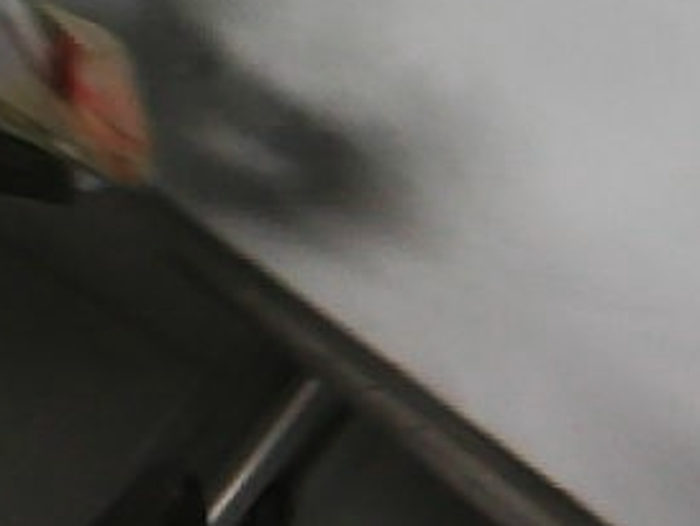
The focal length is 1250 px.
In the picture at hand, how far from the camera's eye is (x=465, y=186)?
267 mm

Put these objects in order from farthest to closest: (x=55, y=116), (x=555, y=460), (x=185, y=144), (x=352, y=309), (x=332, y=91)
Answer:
(x=185, y=144) > (x=352, y=309) > (x=332, y=91) > (x=555, y=460) > (x=55, y=116)

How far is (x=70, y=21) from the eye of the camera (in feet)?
0.725

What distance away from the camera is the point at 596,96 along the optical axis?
0.223m

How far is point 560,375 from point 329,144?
0.085 metres

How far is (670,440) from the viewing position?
24.0cm

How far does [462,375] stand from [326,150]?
6.5 centimetres

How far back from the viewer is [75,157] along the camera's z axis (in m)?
0.237

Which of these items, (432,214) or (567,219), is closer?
(567,219)

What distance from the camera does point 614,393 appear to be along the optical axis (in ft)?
0.816

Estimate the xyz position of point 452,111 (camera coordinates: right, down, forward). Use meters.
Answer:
(0.021, -0.032, 0.261)

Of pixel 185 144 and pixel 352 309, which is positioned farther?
pixel 185 144

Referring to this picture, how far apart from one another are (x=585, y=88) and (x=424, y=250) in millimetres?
75

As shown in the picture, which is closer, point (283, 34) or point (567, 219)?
point (567, 219)

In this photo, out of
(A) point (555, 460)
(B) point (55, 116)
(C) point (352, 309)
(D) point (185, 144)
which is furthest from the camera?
(D) point (185, 144)

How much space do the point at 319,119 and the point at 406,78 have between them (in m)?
0.041

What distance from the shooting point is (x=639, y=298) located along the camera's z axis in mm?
232

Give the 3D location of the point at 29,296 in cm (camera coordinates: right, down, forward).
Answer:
(-35.5, 3.6, 145.3)

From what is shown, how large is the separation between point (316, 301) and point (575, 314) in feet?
0.344

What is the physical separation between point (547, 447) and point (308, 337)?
0.299 feet

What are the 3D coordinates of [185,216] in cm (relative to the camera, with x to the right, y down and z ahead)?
(-5.0, -1.4, 39.2)

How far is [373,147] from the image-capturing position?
291 millimetres

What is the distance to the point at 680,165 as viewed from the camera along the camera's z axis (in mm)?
212
